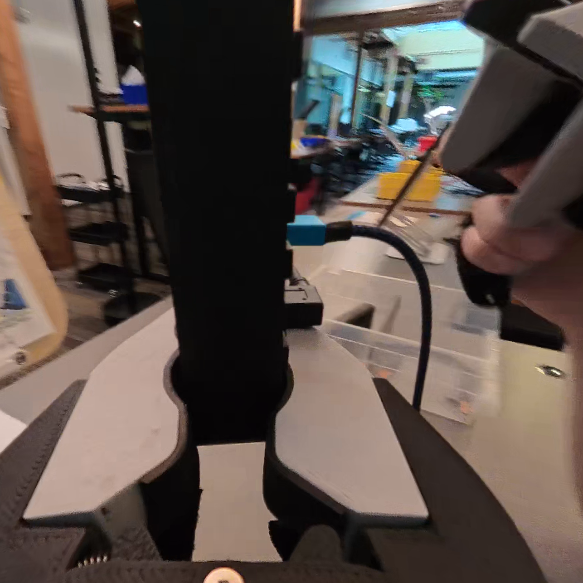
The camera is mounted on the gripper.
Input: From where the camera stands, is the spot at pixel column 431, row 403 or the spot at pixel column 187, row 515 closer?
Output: the spot at pixel column 187, row 515
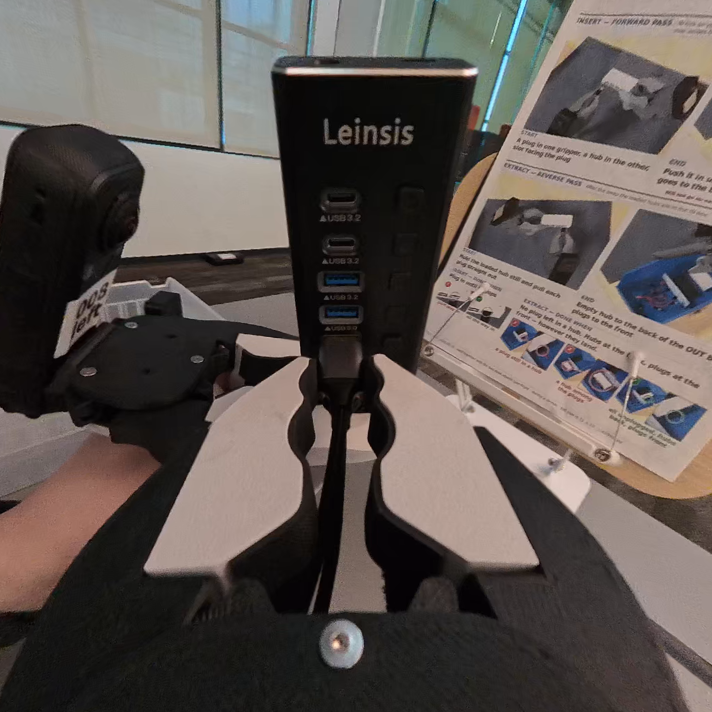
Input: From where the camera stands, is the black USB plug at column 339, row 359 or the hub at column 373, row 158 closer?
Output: the hub
